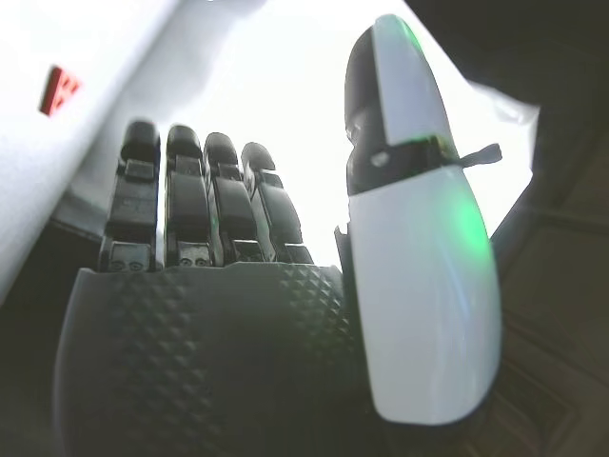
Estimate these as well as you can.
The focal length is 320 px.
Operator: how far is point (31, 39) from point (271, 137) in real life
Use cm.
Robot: About 36.8 centimetres apart.
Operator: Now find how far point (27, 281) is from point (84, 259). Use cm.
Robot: Around 10.1 centimetres, point to point.
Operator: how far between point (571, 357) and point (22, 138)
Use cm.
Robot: About 190.2 centimetres apart.
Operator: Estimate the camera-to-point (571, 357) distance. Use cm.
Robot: The depth is 138.9 centimetres.
